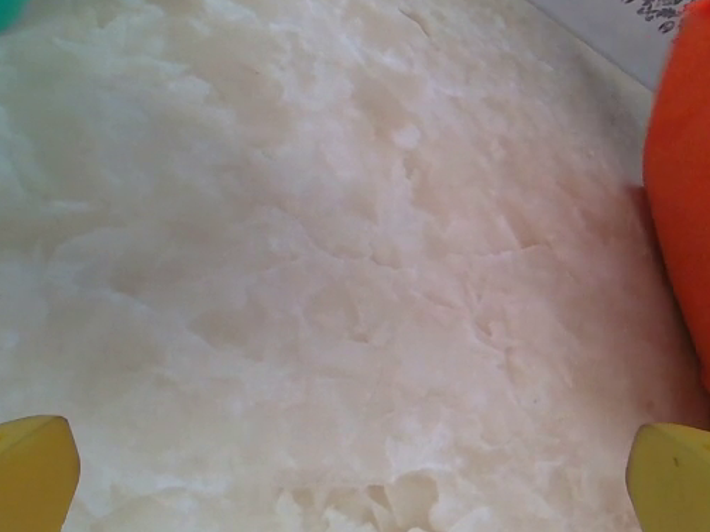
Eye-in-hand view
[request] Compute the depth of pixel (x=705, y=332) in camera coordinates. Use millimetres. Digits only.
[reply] 391
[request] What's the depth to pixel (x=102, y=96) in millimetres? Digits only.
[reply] 237
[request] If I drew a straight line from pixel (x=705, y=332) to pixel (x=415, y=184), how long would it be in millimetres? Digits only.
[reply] 239
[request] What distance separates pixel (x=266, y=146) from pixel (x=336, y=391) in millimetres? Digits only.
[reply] 124
